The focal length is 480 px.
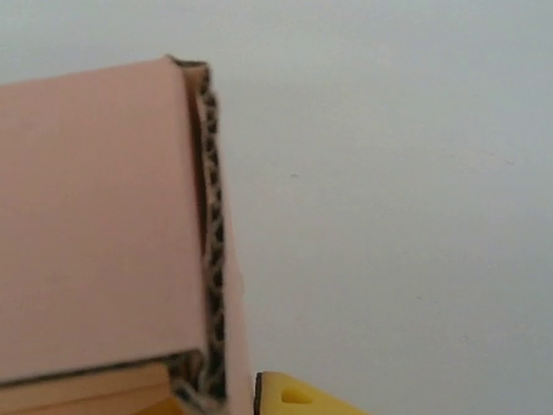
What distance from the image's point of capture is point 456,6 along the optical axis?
268 millimetres

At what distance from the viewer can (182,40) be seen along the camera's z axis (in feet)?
0.80

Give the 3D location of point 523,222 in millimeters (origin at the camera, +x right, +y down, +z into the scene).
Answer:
(108, 7, 217)

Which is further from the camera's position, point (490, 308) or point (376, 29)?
point (376, 29)

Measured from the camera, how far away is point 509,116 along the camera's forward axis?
0.24 metres

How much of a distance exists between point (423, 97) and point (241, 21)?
0.331 ft

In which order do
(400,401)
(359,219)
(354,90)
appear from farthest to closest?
(354,90)
(359,219)
(400,401)

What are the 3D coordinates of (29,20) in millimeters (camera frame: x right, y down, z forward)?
(-129, -98, 240)

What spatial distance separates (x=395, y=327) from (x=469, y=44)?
0.16 meters

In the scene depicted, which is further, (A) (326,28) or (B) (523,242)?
(A) (326,28)

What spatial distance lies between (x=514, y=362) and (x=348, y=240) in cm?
7.9

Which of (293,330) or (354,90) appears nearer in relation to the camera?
(293,330)

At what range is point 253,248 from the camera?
19.9 centimetres

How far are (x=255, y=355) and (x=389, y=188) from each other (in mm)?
95

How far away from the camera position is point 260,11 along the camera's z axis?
0.26m

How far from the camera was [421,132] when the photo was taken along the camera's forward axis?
232 mm

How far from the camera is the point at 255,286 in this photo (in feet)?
0.63

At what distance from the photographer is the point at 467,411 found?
7.10 inches

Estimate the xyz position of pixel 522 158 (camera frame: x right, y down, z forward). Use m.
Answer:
(0.114, -0.022, 0.230)

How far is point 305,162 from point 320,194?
1.7cm

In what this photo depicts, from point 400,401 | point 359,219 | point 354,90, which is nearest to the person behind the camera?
point 400,401

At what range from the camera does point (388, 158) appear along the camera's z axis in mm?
224

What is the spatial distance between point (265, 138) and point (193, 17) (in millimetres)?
82
